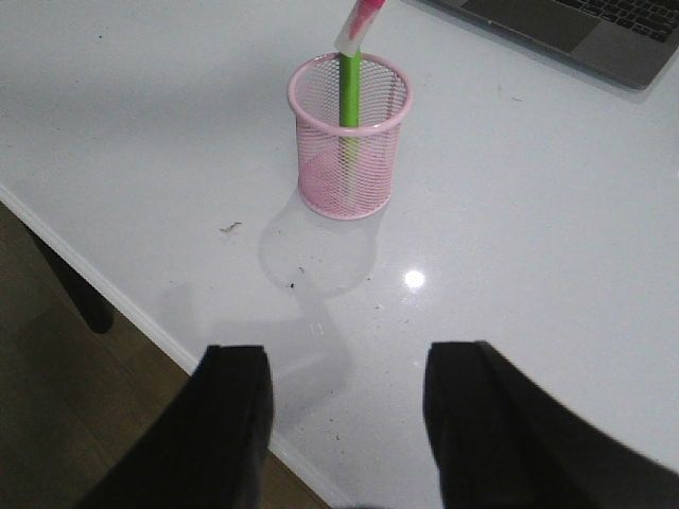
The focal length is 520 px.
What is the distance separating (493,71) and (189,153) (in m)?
0.32

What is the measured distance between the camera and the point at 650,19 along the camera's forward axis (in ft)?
1.96

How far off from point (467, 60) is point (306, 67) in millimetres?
247

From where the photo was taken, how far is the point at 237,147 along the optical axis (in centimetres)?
47.8

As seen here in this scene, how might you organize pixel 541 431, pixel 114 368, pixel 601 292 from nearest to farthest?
pixel 541 431 < pixel 601 292 < pixel 114 368

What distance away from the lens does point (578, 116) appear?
0.51m

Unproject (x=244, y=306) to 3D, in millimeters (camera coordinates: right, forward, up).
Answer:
(-67, 381, -47)

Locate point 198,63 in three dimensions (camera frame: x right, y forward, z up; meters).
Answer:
(-0.144, 0.551, 0.188)

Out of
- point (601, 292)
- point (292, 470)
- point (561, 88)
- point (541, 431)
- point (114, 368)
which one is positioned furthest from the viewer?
point (114, 368)

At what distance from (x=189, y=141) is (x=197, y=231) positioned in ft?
0.35

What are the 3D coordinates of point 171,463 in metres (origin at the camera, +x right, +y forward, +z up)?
(-0.025, 0.079, -0.033)

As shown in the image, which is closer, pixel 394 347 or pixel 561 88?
pixel 394 347

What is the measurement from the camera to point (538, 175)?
0.46 meters

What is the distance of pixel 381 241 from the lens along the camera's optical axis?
418 mm

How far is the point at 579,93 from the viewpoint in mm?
532

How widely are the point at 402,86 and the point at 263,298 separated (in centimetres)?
18.7

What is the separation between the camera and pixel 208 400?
0.09m

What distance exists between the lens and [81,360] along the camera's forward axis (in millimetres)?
1232

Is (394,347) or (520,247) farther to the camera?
(520,247)

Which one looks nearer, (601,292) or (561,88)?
(601,292)

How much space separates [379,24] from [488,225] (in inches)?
11.81

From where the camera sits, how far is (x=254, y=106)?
20.18 inches

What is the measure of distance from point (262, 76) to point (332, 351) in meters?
0.31
